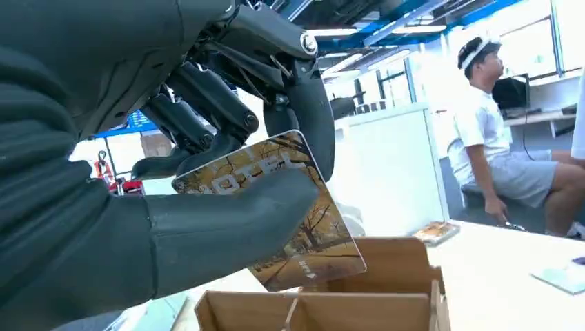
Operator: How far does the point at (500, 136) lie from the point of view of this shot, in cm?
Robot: 158.0 centimeters
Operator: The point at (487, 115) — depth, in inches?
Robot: 60.2 inches
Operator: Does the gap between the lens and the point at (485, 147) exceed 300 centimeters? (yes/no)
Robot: no
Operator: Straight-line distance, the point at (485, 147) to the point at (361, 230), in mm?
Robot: 1352 millimeters
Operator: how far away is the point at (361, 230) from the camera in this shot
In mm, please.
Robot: 524 millimeters
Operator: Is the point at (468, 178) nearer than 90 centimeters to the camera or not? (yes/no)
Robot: no
